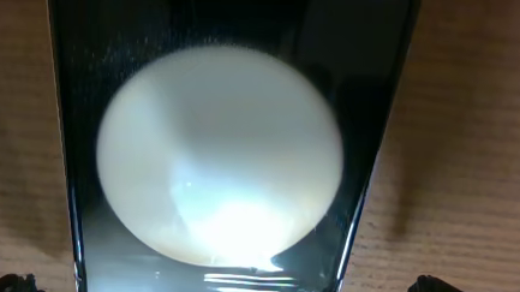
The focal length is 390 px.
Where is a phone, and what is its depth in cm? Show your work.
Pixel: (220, 161)
Edges: (65, 161), (374, 161)
Size in the image = 374 - 65 = 309 px
Actual size ≈ 7.0 cm
Distance = focal length * actual size / size in the image = 390 * 7.0 / 309 = 8.8 cm
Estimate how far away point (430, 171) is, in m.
0.098
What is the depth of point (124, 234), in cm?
9.6
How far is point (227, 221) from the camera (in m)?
0.093
